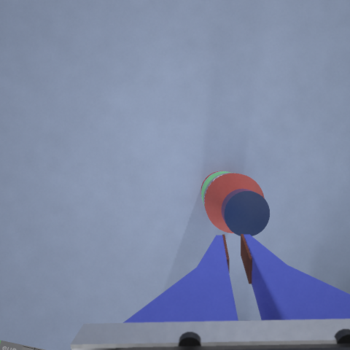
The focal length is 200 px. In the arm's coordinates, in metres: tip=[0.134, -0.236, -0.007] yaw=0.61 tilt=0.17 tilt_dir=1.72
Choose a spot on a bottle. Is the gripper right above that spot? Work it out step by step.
Bottle: pixel (236, 205)
Going straight down, the gripper lands at: (219, 220)
Gap right in the picture ≈ 0.008 m
Gap up in the picture ≈ 0.015 m
Picture right, in the arm's axes = (cos(yaw), sin(yaw)) = (cos(0.61), sin(0.61)) = (0.820, 0.573)
Picture up, in the arm's axes = (-sin(yaw), cos(yaw)) = (-0.573, 0.820)
Move = gap right · picture right + gap up · picture up = 0.008 · (0.820, 0.573) + 0.015 · (-0.573, 0.820) = (-0.002, 0.017) m
Target = tip + move = (0.134, -0.236) + (-0.002, 0.017) = (0.132, -0.219) m
Length of the move = √((-0.002)² + 0.017²) = 0.017 m
Lined up (within 0.02 m)? 0.017 < 0.02, so yes
